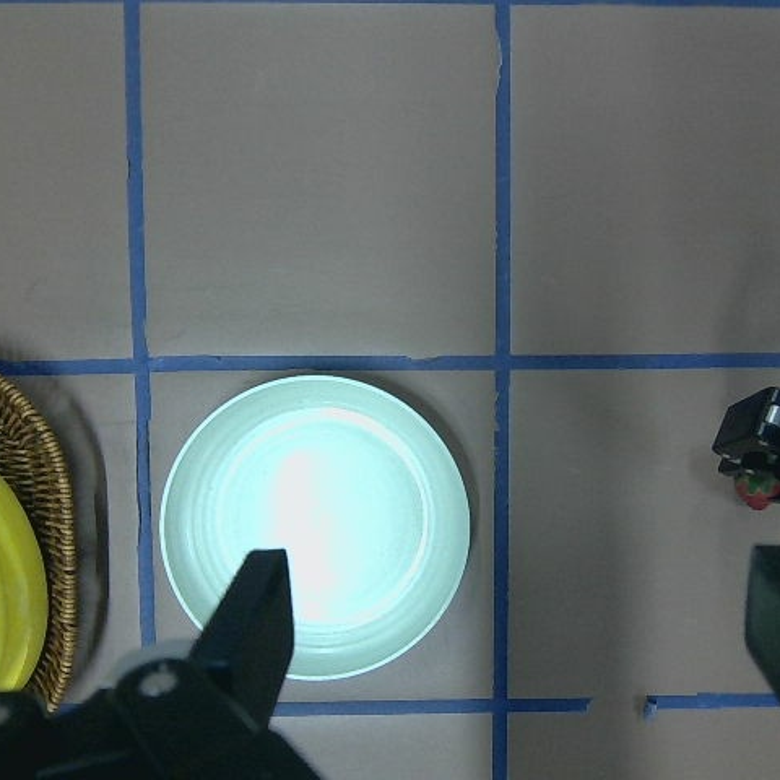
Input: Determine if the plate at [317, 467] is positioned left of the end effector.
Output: yes
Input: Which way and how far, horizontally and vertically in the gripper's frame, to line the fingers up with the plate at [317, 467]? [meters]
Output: 0.115 meters to the left, 0.084 meters down
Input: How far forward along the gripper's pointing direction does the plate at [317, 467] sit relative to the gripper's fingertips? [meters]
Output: 0.329 meters
